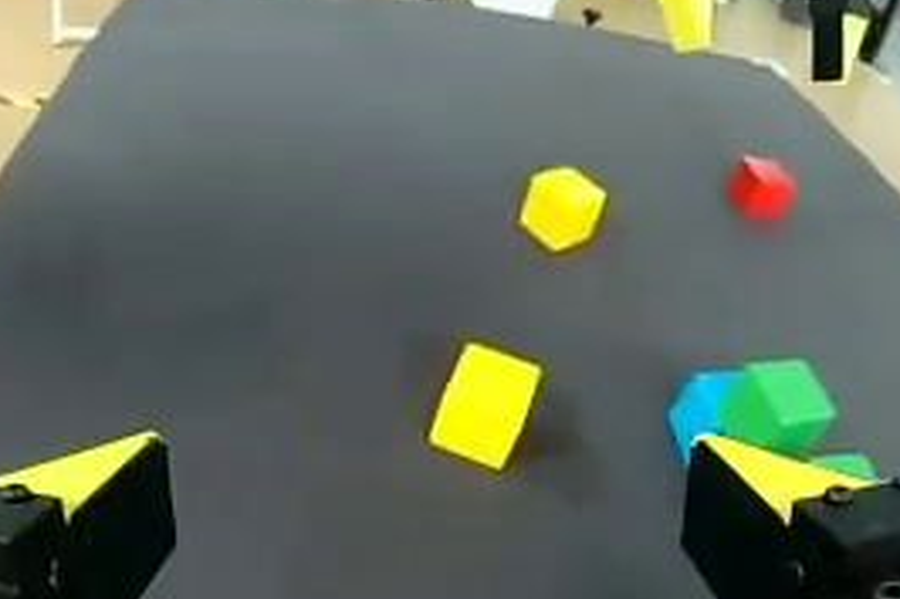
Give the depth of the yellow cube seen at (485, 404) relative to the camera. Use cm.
24.6
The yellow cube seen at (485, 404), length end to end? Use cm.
4.4
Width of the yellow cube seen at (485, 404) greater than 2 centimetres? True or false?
true
